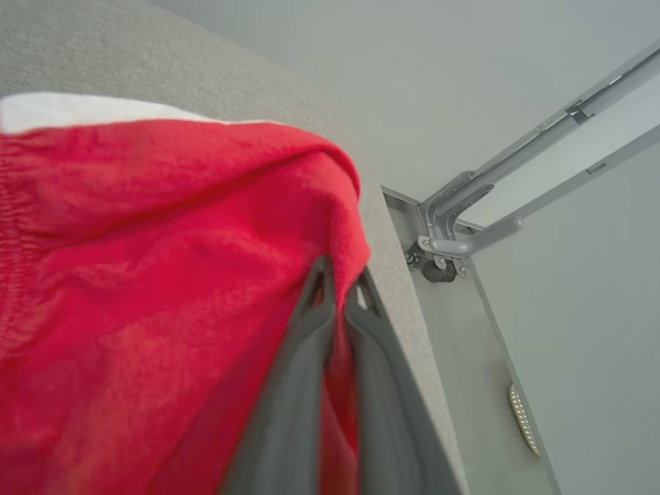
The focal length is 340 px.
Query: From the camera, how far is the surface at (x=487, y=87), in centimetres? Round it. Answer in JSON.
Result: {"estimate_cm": 67}
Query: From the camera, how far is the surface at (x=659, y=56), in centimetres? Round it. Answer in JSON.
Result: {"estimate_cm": 63}
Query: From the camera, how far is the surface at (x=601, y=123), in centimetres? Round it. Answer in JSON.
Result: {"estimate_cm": 78}
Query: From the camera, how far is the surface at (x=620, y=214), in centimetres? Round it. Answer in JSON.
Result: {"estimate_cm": 57}
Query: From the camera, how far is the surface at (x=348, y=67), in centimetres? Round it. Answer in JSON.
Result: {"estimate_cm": 60}
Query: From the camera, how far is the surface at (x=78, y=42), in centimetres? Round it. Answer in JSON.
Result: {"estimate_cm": 18}
